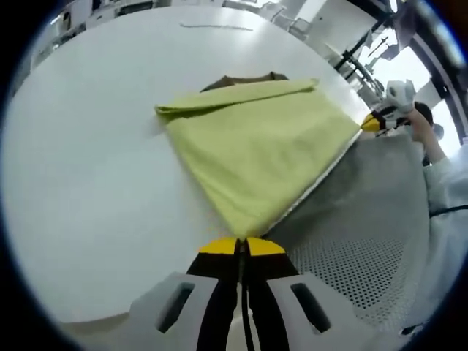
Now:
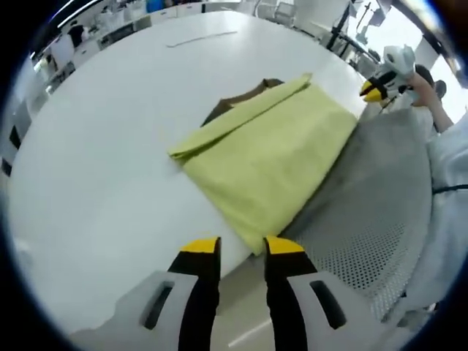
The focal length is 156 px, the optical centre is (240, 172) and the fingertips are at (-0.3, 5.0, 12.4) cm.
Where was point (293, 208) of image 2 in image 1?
[288, 200]
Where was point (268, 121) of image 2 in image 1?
[269, 108]
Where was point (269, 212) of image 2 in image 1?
[259, 195]
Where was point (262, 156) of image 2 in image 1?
[257, 137]
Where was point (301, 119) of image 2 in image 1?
[303, 116]
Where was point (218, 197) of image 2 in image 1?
[201, 167]
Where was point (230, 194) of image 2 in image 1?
[216, 166]
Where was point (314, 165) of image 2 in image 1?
[312, 161]
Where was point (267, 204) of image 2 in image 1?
[258, 188]
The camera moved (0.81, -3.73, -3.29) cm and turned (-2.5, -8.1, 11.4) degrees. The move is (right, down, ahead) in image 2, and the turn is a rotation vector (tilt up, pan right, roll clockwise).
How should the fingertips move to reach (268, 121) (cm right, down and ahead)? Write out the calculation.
Same point in image 1: (269, 108)
Lens distortion: too large to triangulate
Depth ≈ 24.7 cm
Right of the camera ≈ 4.6 cm
Down from the camera ≈ -8.5 cm
From the fingertips = (right, down, depth) - fingertips = (4.6, -8.5, 24.7) - (-0.3, 5.0, 12.4) = (4.9, -13.5, 12.3) cm
Between the fingers? no
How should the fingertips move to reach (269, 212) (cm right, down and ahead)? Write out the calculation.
Same point in image 1: (259, 195)
Lens distortion: small
Without the rotation = (259, 195) rotated by (2.5, 8.1, -11.4) degrees = (285, 182)
Disparity in y = 182 - 212 = -30 px
Pixels from centre = 182 - 172 = 10 px
Depth = (focal length · move down - pixels from centre · move ahead) / disparity = (156 · (-3.73) - 10 · (-3.29)) / (-30) = (-581.88 - (-32.9)) / (-30) = -548.98 / (-30) = 18.3 cm
Right of the camera ≈ 3.6 cm
Down from the camera ≈ 4.8 cm
From the fingertips = (right, down, depth) - fingertips = (3.6, 4.8, 18.3) - (-0.3, 5.0, 12.4) = (3.9, -0.2, 5.9) cm
Between the fingers? no
